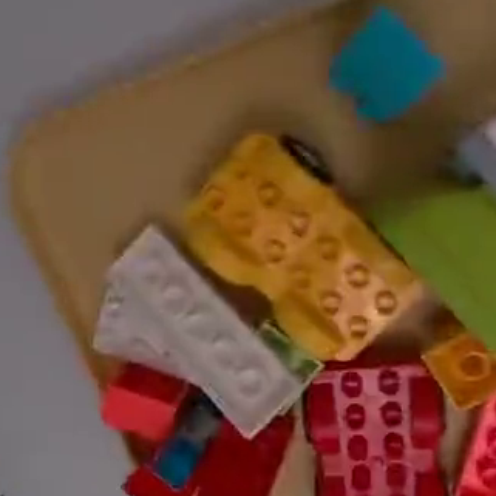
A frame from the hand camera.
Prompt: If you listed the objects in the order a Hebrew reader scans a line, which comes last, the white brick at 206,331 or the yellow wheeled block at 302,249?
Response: The white brick.

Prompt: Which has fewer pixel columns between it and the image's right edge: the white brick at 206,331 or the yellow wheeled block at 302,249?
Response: The yellow wheeled block.

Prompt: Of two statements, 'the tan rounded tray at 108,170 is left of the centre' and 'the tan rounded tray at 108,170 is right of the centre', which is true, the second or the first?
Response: The first.

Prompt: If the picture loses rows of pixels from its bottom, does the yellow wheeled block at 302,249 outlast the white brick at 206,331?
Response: Yes.

